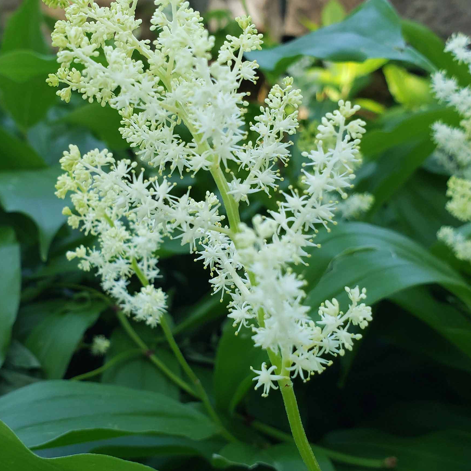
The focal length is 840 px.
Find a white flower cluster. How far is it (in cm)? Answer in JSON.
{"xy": [197, 139], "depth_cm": 21.2}
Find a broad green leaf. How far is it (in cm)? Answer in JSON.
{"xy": [82, 415], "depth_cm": 30.3}
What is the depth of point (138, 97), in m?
0.212
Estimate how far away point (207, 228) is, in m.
0.216
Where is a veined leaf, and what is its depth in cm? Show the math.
Location: (350, 40)
Edge pixels: (255, 54), (401, 33)
Apparent size = sqrt((401 - 255)^2 + (54 - 33)^2) = 148 px
Real size ≈ 6.7 cm
Distance from the camera = focal length * real size / apparent size = 840 * 6.7 / 148 = 38.0 cm
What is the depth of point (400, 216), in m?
0.444
